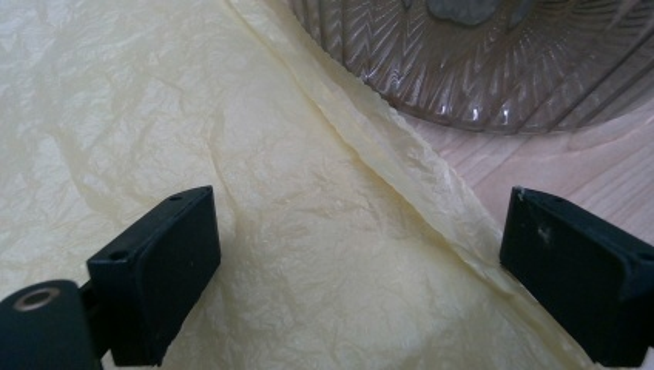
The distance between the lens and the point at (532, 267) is 8 cm.
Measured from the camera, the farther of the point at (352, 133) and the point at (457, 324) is the point at (352, 133).
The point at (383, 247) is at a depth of 10 cm.
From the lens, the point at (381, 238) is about 10 cm away.
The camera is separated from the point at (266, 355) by 9 cm.
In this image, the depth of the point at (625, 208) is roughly 11 cm.
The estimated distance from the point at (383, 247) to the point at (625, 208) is 8 cm.
